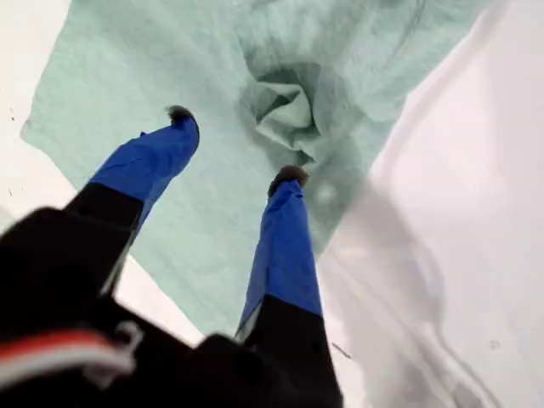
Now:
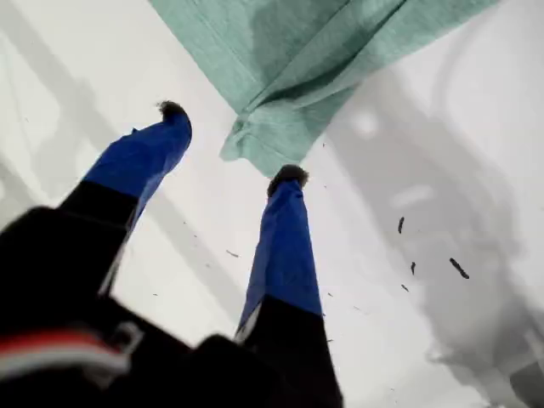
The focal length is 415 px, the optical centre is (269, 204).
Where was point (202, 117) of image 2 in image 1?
[146, 260]
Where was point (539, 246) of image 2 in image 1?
[370, 312]
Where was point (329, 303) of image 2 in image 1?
hidden
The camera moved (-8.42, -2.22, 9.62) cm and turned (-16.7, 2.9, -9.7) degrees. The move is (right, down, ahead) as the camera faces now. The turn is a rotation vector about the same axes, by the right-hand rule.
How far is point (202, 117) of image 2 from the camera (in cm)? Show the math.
In image 1: (146, 260)
Lens distortion: small
Without the rotation = (146, 260) rotated by (16.7, -2.9, 9.7) degrees = (124, 114)
Parallax in x = 124 - 202 = -78 px
Pixels from centre = 124 - 269 = -145 px
Depth = (focal length * move right - pixels from centre * move ahead) / parallax = (415 * (-8.42) - (-145) * 9.62) / (-78) = (-3494.3 - (-1394.9)) / (-78) = -2099.4 / (-78) = 26.9 cm
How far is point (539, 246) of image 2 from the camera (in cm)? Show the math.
In image 1: (370, 312)
Lens distortion: small
Without the rotation = (370, 312) rotated by (16.7, -2.9, 9.7) degrees = (336, 202)
Parallax in x = 336 - 539 = -203 px
Pixels from centre = 336 - 269 = 67 px
Depth = (focal length * move right - pixels from centre * move ahead) / parallax = (415 * (-8.42) - 67 * 9.62) / (-203) = (-3494.3 - 644.54) / (-203) = -4138.84 / (-203) = 20.4 cm
